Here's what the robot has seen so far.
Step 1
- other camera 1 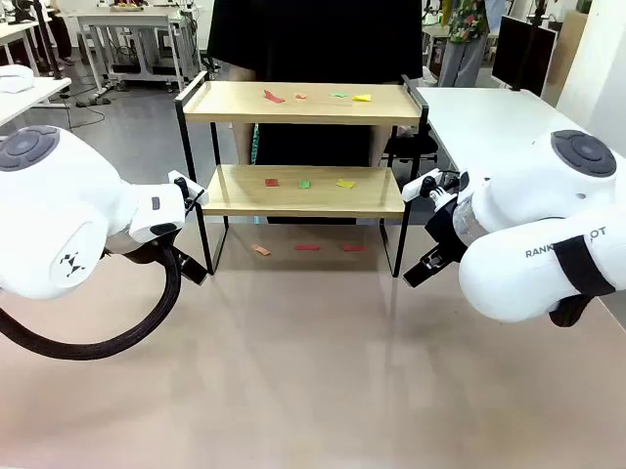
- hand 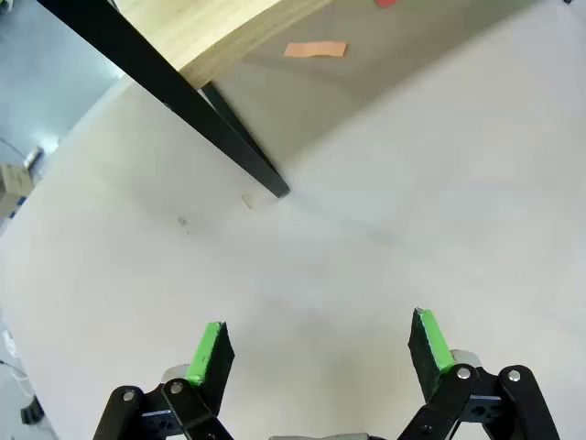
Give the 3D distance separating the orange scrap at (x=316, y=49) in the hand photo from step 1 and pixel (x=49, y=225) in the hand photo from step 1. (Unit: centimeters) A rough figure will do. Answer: 33
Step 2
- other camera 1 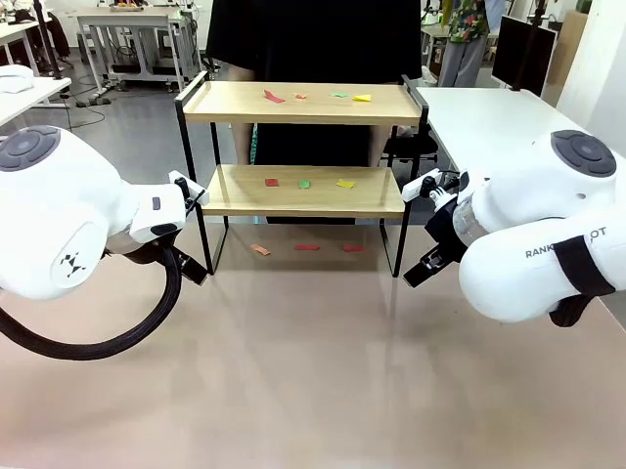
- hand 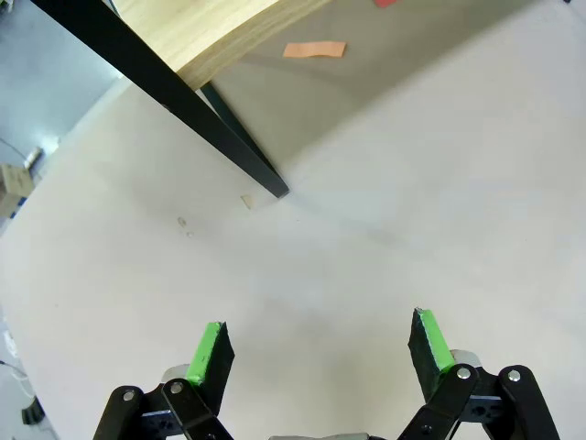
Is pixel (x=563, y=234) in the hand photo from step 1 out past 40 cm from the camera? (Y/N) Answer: N
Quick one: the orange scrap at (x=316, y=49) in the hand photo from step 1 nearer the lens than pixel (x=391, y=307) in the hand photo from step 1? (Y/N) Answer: N
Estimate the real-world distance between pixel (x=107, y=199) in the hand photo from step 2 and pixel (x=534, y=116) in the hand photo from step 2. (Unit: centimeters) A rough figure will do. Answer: 39
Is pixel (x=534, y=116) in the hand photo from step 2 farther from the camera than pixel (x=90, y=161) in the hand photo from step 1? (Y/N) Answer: N
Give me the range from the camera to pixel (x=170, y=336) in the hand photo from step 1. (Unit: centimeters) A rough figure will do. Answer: 25
